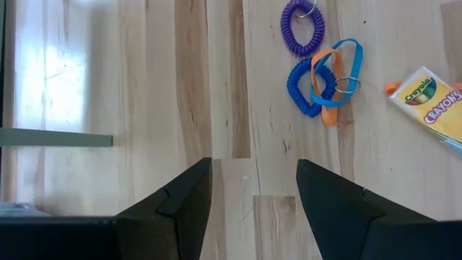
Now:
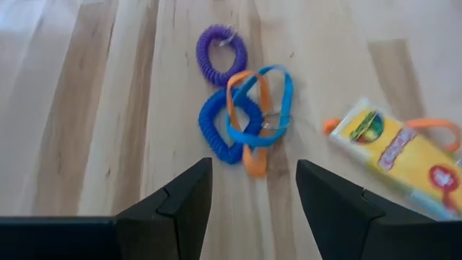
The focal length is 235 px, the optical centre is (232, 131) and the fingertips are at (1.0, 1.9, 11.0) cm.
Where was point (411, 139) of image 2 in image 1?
[455, 101]
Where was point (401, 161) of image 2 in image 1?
[442, 118]
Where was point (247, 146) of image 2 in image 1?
[325, 107]
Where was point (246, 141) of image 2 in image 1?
[323, 103]
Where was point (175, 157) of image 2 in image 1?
[271, 112]
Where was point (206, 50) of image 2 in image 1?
[289, 24]
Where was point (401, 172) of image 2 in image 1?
[441, 126]
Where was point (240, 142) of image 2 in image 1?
[318, 103]
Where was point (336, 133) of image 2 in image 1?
[394, 97]
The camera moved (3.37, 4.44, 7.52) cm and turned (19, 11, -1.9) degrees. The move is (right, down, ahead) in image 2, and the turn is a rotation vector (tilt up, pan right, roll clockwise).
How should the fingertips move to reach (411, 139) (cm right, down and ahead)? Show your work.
Same point in image 1: (455, 101)
Lens distortion: small
Without the rotation = (455, 101) rotated by (-19, -11, 1.9) degrees = (384, 185)
Shift in y = 185 - 139 = 46 px
Pixels from centre = 185 - 131 = 54 px
Depth = (focal length * move down - pixels from centre * move ahead) / shift = (235 * 4.44 - 54 * 7.52) / 46 = (1043.4 - 406.08) / 46 = 637.32 / 46 = 13.9 cm
Right of the camera ~ 10.8 cm
Down from the camera ~ 0.5 cm
Offset = (right, down, depth) - fingertips = (10.8, 0.5, 13.9) - (1.0, 1.9, 11.0) = (9.8, -1.4, 2.9) cm
Between the fingers? no
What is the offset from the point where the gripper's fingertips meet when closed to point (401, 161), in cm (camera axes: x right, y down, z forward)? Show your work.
Same point in image 1: (442, 118)
Lens distortion: small
Without the rotation = (442, 118) rotated by (-19, -11, 1.9) degrees = (377, 200)
Shift in y = 200 - 161 = 39 px
Pixels from centre = 200 - 131 = 69 px
Depth = (focal length * move down - pixels from centre * move ahead) / shift = (235 * 4.44 - 69 * 7.52) / 39 = (1043.4 - 518.88) / 39 = 524.52 / 39 = 13.4 cm
Right of the camera ~ 9.8 cm
Down from the camera ~ 1.7 cm
Offset = (right, down, depth) - fingertips = (9.8, 1.7, 13.4) - (1.0, 1.9, 11.0) = (8.8, -0.2, 2.4) cm
Between the fingers? no
